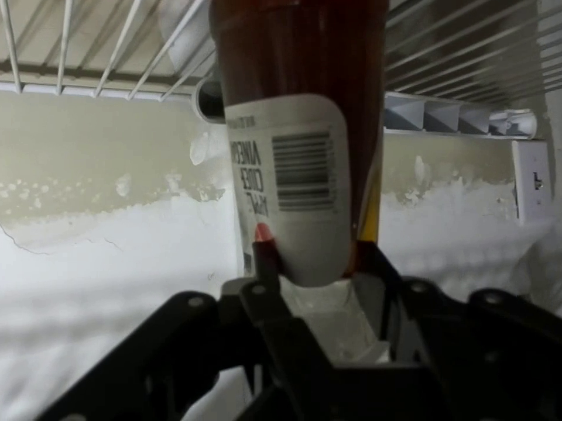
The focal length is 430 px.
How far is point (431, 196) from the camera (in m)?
0.504
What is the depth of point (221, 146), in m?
0.393
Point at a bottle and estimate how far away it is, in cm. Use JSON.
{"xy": [299, 47], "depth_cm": 13.8}
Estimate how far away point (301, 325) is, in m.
0.101
